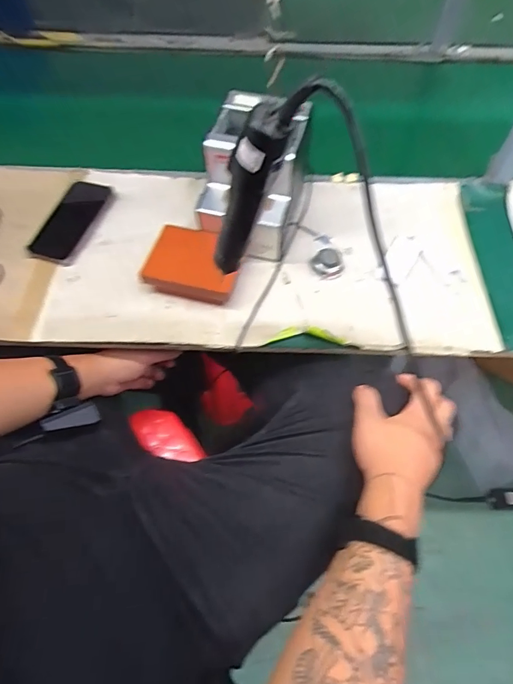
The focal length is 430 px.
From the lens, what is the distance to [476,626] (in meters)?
1.083

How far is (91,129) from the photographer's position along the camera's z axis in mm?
994

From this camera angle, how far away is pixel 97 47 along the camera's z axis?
108.0 centimetres

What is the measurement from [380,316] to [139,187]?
0.477m

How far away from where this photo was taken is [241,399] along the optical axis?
1.228 meters

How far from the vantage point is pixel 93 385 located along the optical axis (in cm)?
62.1

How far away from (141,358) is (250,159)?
38.7 centimetres

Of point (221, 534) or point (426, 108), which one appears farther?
point (426, 108)

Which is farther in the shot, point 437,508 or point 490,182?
point 437,508

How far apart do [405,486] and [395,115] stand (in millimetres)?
754

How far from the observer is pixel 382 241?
0.674m

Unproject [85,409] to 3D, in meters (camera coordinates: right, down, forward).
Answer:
(-0.227, 0.090, 0.574)

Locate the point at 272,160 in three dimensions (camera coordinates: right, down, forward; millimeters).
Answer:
(12, -138, 328)

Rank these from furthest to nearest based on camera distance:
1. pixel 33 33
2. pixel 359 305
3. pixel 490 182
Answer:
pixel 33 33, pixel 490 182, pixel 359 305

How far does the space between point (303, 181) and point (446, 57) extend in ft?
1.904

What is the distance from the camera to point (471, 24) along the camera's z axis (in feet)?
3.442

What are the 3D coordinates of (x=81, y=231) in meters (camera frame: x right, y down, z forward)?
(-0.285, -0.181, 0.702)

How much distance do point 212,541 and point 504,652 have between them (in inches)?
40.86

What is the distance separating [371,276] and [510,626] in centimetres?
100.5

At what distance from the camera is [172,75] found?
1104 mm

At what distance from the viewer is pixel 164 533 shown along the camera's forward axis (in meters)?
0.462

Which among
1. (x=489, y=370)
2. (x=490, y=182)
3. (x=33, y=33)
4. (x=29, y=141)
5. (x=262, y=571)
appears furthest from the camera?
(x=489, y=370)

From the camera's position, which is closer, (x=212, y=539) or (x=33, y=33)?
(x=212, y=539)
